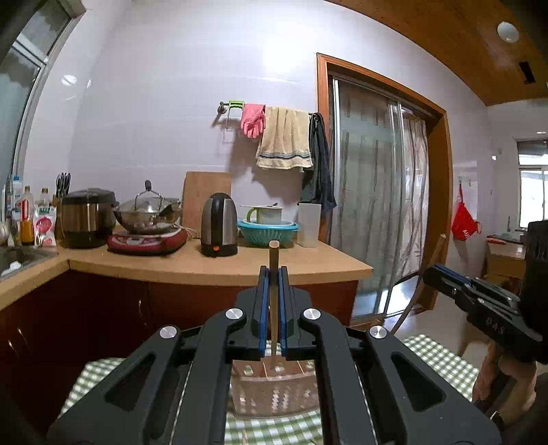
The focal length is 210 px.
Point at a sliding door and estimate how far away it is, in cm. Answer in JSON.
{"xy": [376, 205], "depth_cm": 162.4}
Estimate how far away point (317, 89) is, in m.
1.17
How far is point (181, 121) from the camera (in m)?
1.04
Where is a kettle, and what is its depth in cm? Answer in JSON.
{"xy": [219, 224], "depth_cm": 73.6}
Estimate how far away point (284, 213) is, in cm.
121.1
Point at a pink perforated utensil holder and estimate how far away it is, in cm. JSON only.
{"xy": [274, 393], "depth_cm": 26.3}
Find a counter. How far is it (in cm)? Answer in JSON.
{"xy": [239, 263], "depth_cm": 70.3}
